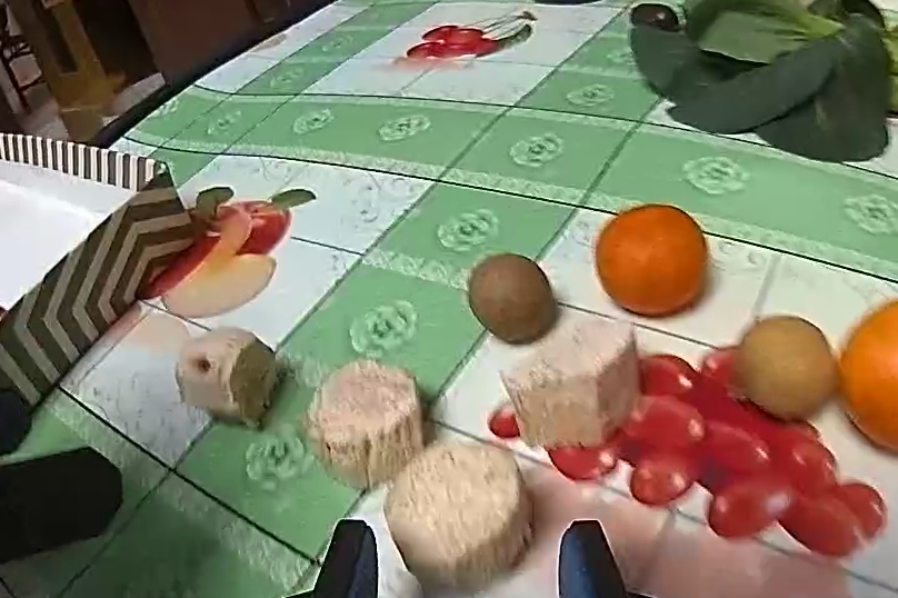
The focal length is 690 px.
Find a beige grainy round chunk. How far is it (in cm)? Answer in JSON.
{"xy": [460, 505], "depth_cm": 13.2}
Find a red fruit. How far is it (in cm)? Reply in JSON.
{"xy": [750, 505], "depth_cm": 13.7}
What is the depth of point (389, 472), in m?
0.160
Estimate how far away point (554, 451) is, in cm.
15.8
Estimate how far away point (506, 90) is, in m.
0.295
